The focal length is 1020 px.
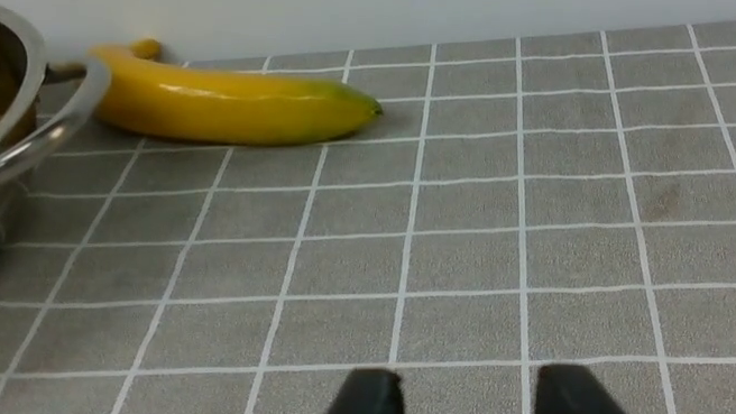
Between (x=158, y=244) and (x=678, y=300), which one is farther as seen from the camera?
(x=158, y=244)

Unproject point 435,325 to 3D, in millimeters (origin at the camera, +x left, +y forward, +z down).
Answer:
(-26, 388, 45)

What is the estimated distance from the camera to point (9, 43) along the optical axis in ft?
1.564

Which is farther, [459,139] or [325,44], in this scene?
[325,44]

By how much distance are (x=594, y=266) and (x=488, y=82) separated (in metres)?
0.169

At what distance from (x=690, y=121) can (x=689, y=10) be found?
113mm

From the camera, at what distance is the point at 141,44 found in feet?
1.976

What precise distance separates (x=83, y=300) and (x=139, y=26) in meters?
0.228

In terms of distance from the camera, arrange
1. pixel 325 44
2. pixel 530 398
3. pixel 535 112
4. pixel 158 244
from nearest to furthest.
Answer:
1. pixel 530 398
2. pixel 158 244
3. pixel 535 112
4. pixel 325 44

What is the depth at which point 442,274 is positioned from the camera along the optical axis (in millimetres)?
413

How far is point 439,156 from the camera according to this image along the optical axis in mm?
489

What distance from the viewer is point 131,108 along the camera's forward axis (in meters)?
0.523

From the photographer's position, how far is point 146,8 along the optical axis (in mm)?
597

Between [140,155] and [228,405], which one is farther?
[140,155]

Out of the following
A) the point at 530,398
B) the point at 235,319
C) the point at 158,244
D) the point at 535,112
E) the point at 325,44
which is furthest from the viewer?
the point at 325,44

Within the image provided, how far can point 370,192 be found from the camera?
47.0cm

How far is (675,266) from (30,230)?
0.287 m

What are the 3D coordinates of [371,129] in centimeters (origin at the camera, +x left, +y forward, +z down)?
(-0.2, 51.8, -4.0)

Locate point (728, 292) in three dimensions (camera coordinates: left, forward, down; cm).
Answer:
(-13.7, 38.2, 3.3)

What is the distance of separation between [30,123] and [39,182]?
3.84 inches

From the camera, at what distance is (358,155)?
0.498 m

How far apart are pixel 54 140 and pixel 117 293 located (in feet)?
0.257

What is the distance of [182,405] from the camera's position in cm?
37.2
